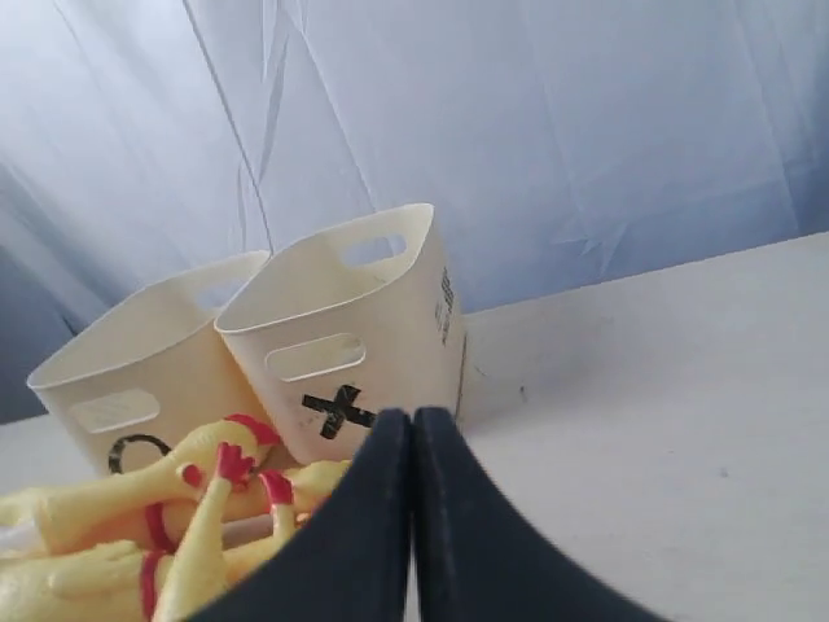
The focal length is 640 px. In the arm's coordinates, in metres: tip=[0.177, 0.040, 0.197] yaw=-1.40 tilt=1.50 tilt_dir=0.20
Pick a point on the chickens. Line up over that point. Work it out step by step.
Chickens: at (117, 517)
Where the gripper would land: below the image
Offset right in the image ≈ -0.268 m
Offset up in the image ≈ 0.240 m
Image right, in the arm's axes = (cos(yaw), sin(yaw)) = (cos(-1.40), sin(-1.40)) = (0.170, -0.985)
Image up, in the arm's axes = (-sin(yaw), cos(yaw)) = (0.985, 0.170)
Move = offset right × image right + offset up × image up = -0.268 × (0.170, -0.985) + 0.240 × (0.985, 0.170) = (0.191, 0.305) m
Target = tip + move = (0.177, 0.040) + (0.191, 0.305) = (0.368, 0.345) m
Length of the move = √(0.191² + 0.305²) = 0.360 m
Lined up to begin with (within 0.02 m)? 0.360 ≥ 0.02, so no
